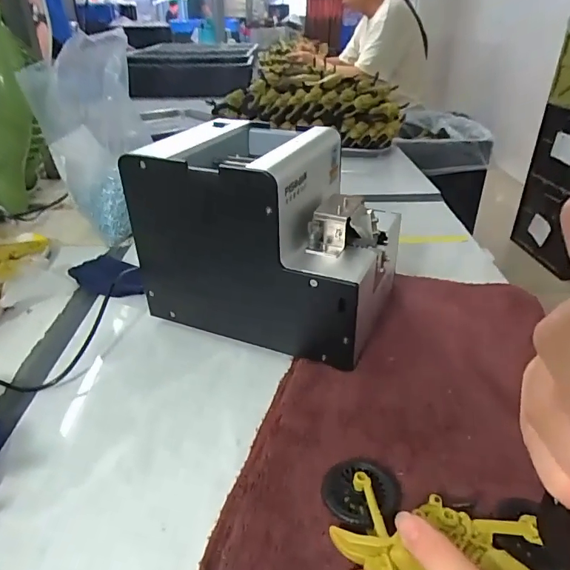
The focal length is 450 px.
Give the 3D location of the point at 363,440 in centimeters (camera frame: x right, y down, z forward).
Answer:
(4.8, 9.5, 27.4)

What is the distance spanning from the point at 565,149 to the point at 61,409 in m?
2.011

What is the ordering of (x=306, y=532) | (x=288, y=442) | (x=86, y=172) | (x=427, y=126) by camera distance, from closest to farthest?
1. (x=306, y=532)
2. (x=288, y=442)
3. (x=86, y=172)
4. (x=427, y=126)

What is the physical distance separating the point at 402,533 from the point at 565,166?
2.064 m

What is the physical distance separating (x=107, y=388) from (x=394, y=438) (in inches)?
8.06

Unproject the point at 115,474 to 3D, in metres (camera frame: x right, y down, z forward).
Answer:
(-0.101, 0.113, 0.268)

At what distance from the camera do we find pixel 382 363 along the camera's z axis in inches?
12.95

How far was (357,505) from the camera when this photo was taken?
234 millimetres

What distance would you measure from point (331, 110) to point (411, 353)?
57.3 centimetres

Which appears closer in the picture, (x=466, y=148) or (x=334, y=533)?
(x=334, y=533)

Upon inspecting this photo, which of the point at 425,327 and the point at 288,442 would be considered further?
the point at 425,327

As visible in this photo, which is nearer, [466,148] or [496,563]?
[496,563]

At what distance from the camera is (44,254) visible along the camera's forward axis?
48.5cm

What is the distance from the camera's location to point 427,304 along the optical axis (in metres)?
0.388

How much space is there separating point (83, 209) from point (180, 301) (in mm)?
268

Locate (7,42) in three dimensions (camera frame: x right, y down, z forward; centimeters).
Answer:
(-31.5, -27.5, 51.0)

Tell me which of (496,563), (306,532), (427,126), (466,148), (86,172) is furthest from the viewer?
(427,126)

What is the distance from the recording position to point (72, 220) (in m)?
0.606

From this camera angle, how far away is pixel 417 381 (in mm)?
311

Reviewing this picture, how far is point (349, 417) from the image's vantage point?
28.8 centimetres

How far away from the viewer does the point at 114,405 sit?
31.6 centimetres

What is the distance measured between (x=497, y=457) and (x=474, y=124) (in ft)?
4.510

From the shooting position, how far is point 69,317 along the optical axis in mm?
397
